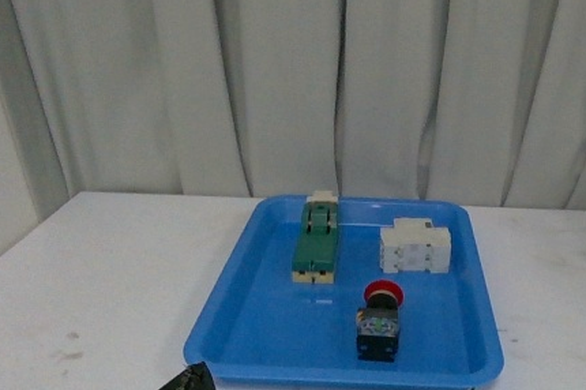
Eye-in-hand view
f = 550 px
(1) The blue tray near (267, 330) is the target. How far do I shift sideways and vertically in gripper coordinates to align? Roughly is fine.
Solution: Go 11 centimeters to the left and 25 centimeters down.
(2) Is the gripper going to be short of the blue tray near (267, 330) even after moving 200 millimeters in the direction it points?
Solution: Yes.
